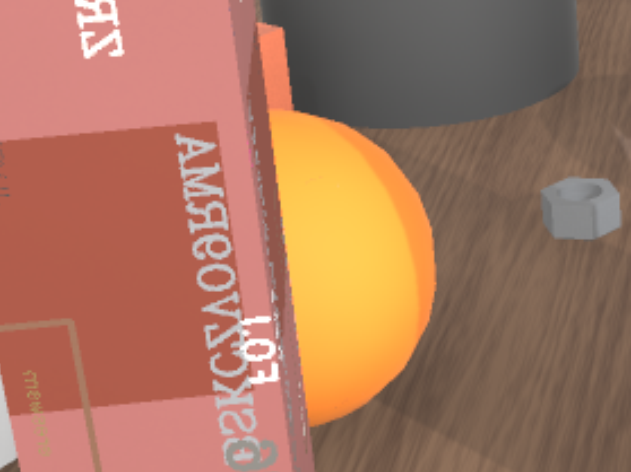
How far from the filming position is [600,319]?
38.8 cm

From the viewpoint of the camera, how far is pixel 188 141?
0.252 m

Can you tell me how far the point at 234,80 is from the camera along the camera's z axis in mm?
248

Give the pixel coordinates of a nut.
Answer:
[580, 208]

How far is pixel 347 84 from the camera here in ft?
1.648

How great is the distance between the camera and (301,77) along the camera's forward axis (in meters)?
0.512

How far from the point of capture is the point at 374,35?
0.493m
